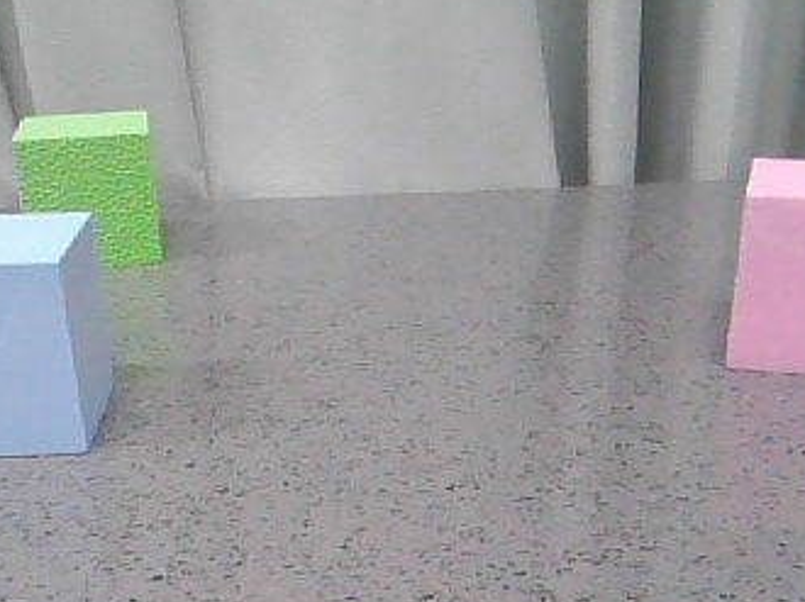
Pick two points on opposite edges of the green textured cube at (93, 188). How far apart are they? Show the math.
Real span ≈ 6.1 cm
Endpoints: (19, 196), (155, 183)
Span in pixels = √((155 − 19)² + (196 − 183)²) = 137 px
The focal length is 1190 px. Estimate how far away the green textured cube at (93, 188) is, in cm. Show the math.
Distance from the camera = focal length × real span / span in pixels = 1190 × 6.1 / 137 = 53.0 cm
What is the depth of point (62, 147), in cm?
53.4
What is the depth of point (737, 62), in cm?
65.6
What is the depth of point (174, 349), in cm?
45.4
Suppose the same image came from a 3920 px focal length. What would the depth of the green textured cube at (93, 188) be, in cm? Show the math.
Distance from the camera = focal length × real span / span in pixels = 3920 × 6.1 / 137 = 174.5 cm
